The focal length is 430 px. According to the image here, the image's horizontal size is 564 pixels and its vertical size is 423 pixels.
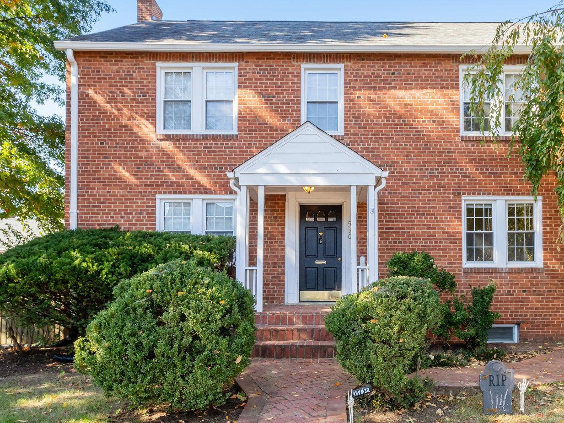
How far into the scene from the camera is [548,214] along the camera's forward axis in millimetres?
8656

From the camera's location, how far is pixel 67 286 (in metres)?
7.37

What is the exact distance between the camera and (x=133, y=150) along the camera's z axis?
9.94 meters

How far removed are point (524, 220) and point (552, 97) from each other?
332 cm

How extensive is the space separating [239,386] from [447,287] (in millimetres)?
4259

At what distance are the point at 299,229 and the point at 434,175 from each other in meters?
3.23

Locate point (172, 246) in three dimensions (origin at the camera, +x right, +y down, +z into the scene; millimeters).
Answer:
(-1833, 620, 7643)

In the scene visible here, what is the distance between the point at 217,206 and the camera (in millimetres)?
9751

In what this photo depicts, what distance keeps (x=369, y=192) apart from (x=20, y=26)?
10.7m

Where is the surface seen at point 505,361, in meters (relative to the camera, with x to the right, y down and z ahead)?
(3.71, 2.49, 6.48)

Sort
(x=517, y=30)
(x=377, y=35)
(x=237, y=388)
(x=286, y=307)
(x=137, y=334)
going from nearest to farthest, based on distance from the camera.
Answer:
(x=137, y=334) → (x=237, y=388) → (x=517, y=30) → (x=286, y=307) → (x=377, y=35)

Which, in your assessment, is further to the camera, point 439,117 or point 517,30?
point 439,117

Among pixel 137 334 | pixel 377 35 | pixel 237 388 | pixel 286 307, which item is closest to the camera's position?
pixel 137 334

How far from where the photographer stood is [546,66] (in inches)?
263

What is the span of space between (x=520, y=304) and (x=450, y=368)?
3.51 metres

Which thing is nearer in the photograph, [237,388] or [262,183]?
[237,388]

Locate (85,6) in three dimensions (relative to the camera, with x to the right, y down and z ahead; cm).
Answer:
(-535, -567, 1326)

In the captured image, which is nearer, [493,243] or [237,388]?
[237,388]

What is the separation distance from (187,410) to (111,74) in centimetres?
794

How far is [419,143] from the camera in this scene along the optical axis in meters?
9.15

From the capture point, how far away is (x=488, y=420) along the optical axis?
13.7 ft

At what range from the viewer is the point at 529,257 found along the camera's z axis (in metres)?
8.66

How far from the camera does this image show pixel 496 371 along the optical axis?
173 inches
